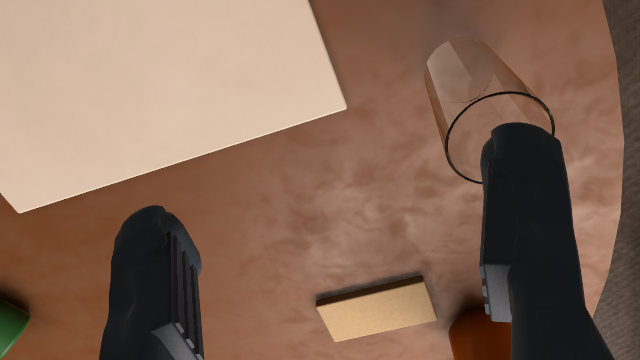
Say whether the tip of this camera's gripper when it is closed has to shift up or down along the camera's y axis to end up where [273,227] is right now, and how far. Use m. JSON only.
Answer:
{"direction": "down", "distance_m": 0.045}

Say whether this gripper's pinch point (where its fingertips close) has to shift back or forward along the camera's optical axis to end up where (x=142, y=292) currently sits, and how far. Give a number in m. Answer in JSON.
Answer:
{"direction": "back", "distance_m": 0.021}

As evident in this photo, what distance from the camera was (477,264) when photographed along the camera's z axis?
0.546 m

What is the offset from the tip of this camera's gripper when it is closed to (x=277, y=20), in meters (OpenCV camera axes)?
(-0.036, -0.132, 0.269)

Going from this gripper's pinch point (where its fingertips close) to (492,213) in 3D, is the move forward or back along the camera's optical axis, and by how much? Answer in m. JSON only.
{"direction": "back", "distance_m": 0.032}

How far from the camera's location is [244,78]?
0.421 meters

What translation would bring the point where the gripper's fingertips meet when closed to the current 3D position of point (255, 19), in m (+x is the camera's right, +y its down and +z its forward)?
(-0.054, -0.133, 0.269)

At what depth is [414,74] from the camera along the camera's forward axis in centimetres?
42.2

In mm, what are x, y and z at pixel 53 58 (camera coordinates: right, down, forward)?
(-224, -102, 413)

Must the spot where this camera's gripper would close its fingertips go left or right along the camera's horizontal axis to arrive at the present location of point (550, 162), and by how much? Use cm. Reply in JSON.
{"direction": "right", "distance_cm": 4.3}

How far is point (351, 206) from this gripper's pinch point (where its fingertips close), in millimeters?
382

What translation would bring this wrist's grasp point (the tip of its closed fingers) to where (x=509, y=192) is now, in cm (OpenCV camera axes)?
(3.4, -0.3, -2.8)

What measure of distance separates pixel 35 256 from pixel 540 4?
0.565 m

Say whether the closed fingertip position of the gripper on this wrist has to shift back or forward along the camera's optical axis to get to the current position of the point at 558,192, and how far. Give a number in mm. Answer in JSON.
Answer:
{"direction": "back", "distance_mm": 31}

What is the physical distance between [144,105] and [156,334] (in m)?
0.378

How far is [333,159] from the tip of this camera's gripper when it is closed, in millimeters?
350

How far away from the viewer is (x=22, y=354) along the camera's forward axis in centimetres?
65.2

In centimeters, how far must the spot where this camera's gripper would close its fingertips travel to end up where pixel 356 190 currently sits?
37.1

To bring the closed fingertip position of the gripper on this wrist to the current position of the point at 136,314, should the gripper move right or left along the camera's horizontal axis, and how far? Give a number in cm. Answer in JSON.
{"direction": "left", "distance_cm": 3.8}

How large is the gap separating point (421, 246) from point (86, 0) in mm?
391
